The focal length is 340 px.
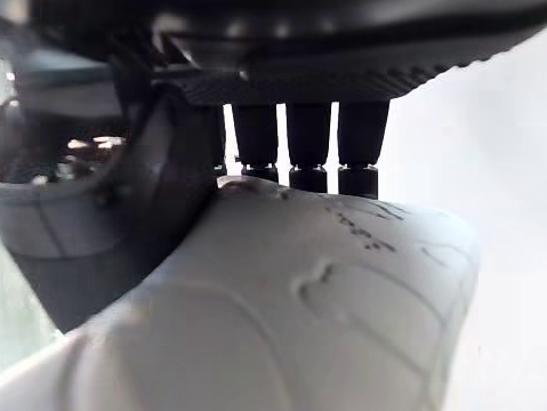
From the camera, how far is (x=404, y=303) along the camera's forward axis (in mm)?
62

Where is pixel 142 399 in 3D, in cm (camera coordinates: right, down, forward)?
(-1.5, 2.2, 4.0)

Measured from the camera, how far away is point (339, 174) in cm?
12.6

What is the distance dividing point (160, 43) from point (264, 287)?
39 mm

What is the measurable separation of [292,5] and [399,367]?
0.053 meters

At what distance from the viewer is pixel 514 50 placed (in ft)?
0.839

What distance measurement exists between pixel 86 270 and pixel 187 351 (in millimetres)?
18

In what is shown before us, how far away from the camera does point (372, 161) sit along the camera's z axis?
13.6 centimetres

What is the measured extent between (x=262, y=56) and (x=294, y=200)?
0.112 feet

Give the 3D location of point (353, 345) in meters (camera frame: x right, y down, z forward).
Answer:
(0.012, 0.021, 0.052)

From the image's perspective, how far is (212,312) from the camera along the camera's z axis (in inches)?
1.95

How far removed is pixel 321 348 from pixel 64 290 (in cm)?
3.7

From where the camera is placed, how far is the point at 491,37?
0.165ft

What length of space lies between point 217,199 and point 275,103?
0.022m

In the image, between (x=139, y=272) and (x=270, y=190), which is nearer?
(x=139, y=272)

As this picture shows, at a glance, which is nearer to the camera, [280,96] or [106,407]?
[106,407]

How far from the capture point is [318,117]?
0.334 feet

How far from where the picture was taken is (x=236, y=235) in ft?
0.198

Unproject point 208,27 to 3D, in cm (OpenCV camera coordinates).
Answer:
(-0.8, -2.3, 4.2)

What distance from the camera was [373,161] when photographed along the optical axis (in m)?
0.136
